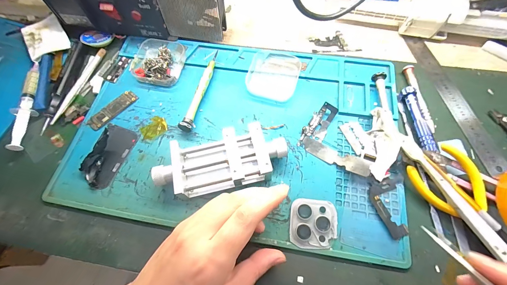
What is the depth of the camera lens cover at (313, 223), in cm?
23.8
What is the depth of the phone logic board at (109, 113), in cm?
30.3
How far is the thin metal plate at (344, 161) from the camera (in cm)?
26.5
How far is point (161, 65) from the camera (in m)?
0.316
